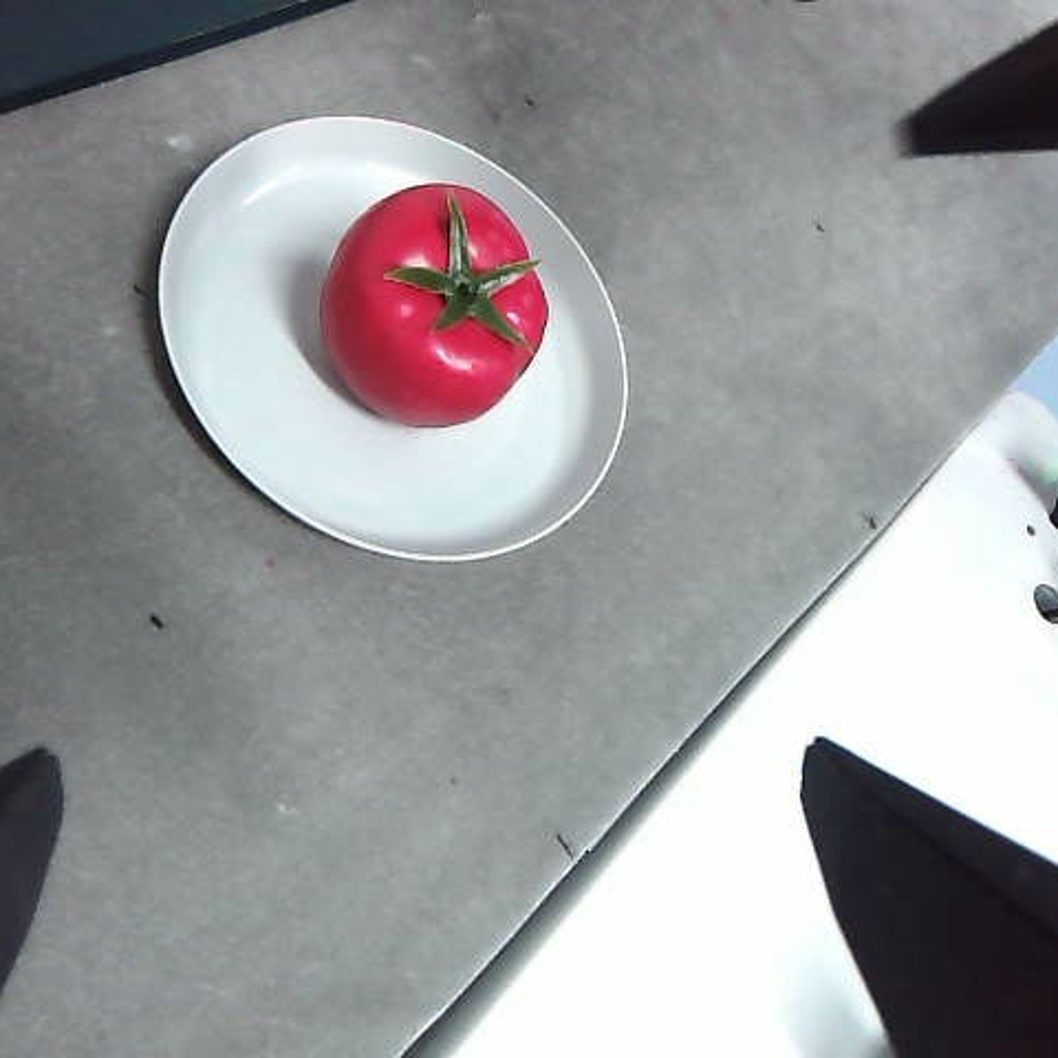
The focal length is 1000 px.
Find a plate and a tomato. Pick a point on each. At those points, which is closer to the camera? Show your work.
Plate: pixel (474, 490), depth ≈ 38.4 cm
Tomato: pixel (430, 296), depth ≈ 33.5 cm
Depths: 33.5 < 38.4
Closer: tomato
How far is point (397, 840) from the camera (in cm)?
33.1
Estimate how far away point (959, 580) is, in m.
0.47
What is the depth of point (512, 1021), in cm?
32.5
